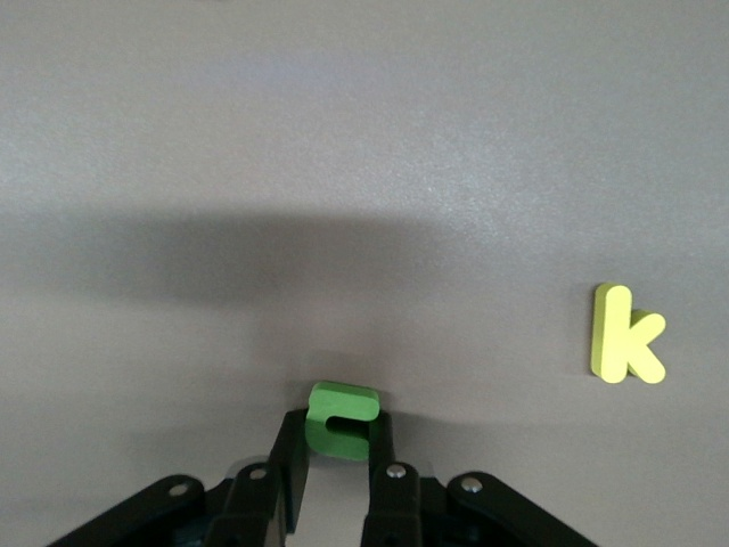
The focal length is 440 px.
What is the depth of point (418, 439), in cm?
15.6
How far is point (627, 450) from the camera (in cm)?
15.7
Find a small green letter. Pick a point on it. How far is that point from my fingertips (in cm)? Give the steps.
Where the fingertips would meet: at (337, 435), depth ~ 16.4 cm
Small green letter: at (337, 405), depth ~ 14.6 cm
Ahead = object depth - fingertip depth = 14.6 - 16.4 = -1.8 cm
Right of the fingertips ~ 0.1 cm
Down from the fingertips ~ -1.7 cm
Distance = sqrt(ahead**2 + right**2 + down**2) = sqrt((-1.8)**2 + 0.1**2 + (-1.7)**2) = 2.5 cm
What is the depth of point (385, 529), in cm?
8.8
